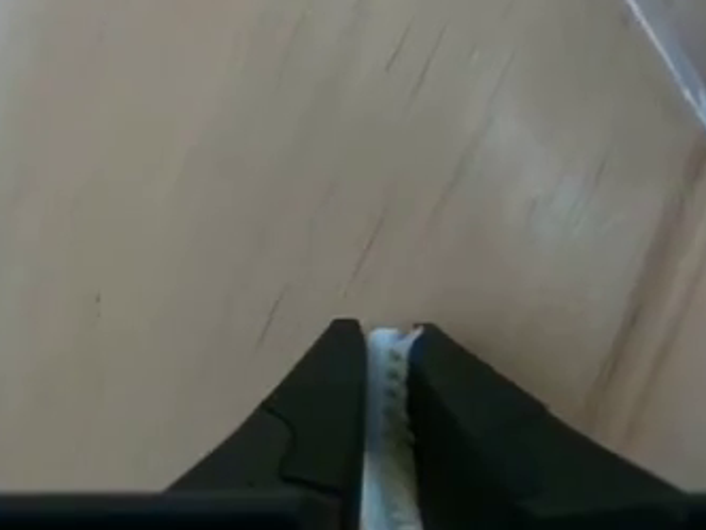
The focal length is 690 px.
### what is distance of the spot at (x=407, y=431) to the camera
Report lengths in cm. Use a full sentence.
The spot at (x=407, y=431) is at a depth of 10.0 centimetres.

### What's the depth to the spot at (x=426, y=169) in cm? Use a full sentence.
From the lens, the spot at (x=426, y=169) is about 11.0 centimetres away.

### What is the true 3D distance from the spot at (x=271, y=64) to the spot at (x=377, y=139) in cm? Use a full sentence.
The direct distance between the spot at (x=271, y=64) and the spot at (x=377, y=139) works out to 2.1 centimetres.

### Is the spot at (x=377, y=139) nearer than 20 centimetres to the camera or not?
Yes.

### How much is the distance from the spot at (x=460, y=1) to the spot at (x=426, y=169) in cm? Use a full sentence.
The spot at (x=426, y=169) lies at a distance from the spot at (x=460, y=1) of about 2.7 centimetres.

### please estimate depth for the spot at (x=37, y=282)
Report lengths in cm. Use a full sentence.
From where the picture was taken, the spot at (x=37, y=282) is about 11.2 centimetres away.

